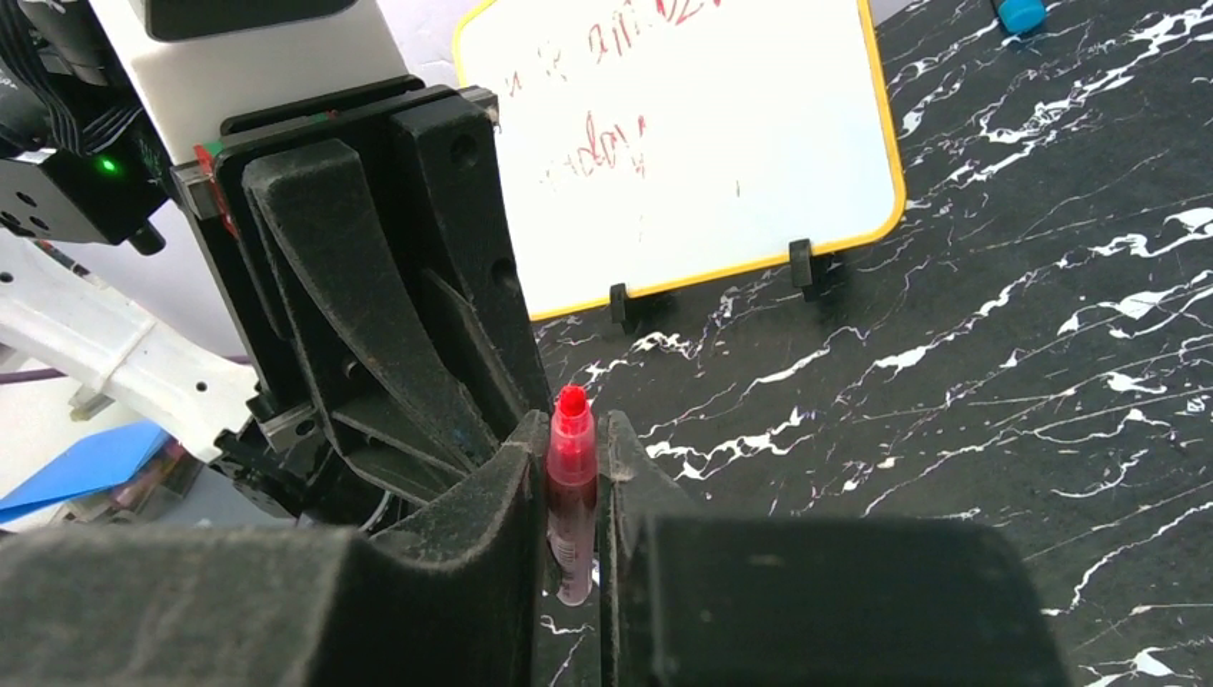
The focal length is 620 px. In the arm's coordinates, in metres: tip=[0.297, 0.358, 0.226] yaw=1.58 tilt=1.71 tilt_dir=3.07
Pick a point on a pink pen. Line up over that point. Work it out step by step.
Pink pen: pixel (570, 465)
Going straight down, the gripper lands: below the picture
Error right in the picture ≈ 0.008 m
Error up in the picture ≈ -0.025 m, after correcting for the viewing angle (in raw pixels, the point is above the landing spot)
Picture right, in the arm's axes = (cos(yaw), sin(yaw)) = (cos(1.58), sin(1.58)) = (-0.009, 1.000)
Picture up, in the arm's axes = (-sin(yaw), cos(yaw)) = (-1.000, -0.009)
Move = error right · picture right + error up · picture up = 0.008 · (-0.009, 1.000) + (-0.025) · (-1.000, -0.009) = (0.025, 0.008) m
Target = tip + move = (0.297, 0.358) + (0.025, 0.008) = (0.322, 0.366) m
Length of the move = √(0.025² + 0.008²) = 0.026 m
Lined up already (within 0.02 m)? 0.026 ≥ 0.02, so no
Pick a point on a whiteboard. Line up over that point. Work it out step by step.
Whiteboard: pixel (697, 142)
Going straight down, the gripper lands: below the picture
Error right in the picture ≈ 0.033 m
Error up in the picture ≈ 0.325 m
Picture right, in the arm's axes = (cos(yaw), sin(yaw)) = (cos(1.58), sin(1.58)) = (-0.009, 1.000)
Picture up, in the arm's axes = (-sin(yaw), cos(yaw)) = (-1.000, -0.009)
Move = error right · picture right + error up · picture up = 0.033 · (-0.009, 1.000) + 0.325 · (-1.000, -0.009) = (-0.325, 0.030) m
Target = tip + move = (0.297, 0.358) + (-0.325, 0.030) = (-0.028, 0.388) m
Length of the move = √((-0.325)² + 0.030²) = 0.326 m
Lined up already (within 0.02 m)? 0.326 ≥ 0.02, so no
